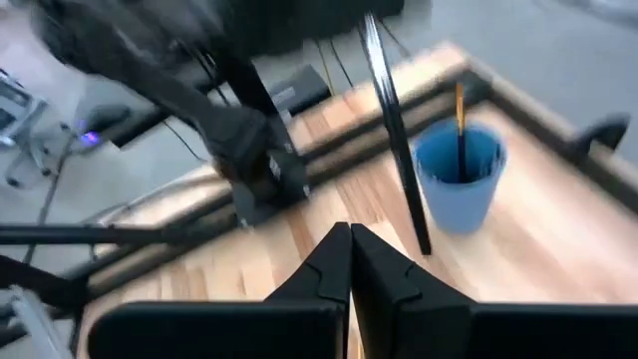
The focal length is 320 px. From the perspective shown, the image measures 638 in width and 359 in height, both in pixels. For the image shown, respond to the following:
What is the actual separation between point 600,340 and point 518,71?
6.682 ft

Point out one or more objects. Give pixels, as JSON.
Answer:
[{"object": "paintbrush", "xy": [394, 129]}]

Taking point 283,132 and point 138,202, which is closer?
point 283,132

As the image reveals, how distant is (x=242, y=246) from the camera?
493 mm

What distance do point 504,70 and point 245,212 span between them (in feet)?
5.837

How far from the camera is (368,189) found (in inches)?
18.81

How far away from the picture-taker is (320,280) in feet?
0.219

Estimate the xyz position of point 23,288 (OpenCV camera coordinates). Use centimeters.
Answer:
(-41.4, 15.0, 45.2)

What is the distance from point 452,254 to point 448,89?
0.914ft

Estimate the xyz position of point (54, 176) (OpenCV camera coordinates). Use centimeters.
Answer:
(-209.4, -4.3, 254.8)

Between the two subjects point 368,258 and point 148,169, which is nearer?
point 368,258

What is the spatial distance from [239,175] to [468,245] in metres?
0.300

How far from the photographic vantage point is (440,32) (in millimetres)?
2108

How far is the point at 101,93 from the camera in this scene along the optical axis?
0.783m

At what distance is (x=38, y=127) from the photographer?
279.0cm

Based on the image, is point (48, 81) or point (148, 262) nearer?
point (148, 262)

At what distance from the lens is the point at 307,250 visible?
1.484ft

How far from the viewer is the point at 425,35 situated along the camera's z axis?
214.0 cm
